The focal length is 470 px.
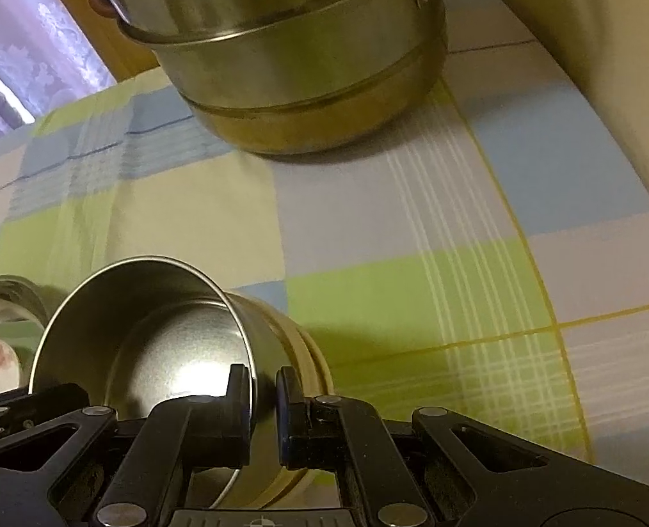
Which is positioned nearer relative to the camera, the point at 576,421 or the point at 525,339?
the point at 576,421

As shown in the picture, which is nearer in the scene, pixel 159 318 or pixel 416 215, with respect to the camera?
pixel 159 318

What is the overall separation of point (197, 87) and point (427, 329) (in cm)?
24.7

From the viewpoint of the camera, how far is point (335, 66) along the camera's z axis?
31.5 cm

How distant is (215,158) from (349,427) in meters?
0.391

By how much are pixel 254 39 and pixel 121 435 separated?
0.276 m

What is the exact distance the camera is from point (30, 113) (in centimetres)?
147.3

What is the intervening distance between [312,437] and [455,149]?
330 millimetres

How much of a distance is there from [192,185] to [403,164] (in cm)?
19.4

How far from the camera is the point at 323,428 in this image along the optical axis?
99 mm

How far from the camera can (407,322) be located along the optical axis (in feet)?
1.030

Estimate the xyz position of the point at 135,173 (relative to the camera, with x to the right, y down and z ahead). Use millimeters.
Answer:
(-194, -95, 463)

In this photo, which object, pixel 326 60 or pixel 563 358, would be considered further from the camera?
pixel 326 60

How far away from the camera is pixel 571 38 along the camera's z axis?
0.376m

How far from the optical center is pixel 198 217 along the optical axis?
16.05 inches

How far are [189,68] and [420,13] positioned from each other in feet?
0.584

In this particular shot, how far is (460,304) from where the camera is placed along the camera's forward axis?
1.022 ft

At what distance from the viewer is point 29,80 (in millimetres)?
1379

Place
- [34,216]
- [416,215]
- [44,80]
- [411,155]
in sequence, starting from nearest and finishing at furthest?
[416,215]
[411,155]
[34,216]
[44,80]

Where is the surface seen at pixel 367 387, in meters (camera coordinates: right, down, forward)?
(0.029, 0.079, 0.298)

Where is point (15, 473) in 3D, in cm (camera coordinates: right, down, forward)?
(-4.6, 3.3, 5.7)

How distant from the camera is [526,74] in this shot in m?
0.403

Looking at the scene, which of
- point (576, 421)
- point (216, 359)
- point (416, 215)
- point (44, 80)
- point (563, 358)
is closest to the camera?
point (216, 359)
